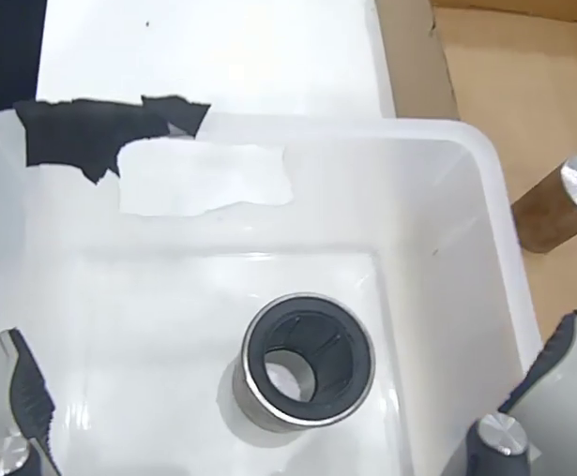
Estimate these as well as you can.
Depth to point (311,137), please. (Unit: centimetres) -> 17.9
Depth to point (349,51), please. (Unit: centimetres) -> 33.7
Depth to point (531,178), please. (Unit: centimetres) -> 30.4
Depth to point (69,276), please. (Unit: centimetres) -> 23.5
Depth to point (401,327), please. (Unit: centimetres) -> 24.3
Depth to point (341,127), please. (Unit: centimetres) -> 18.0
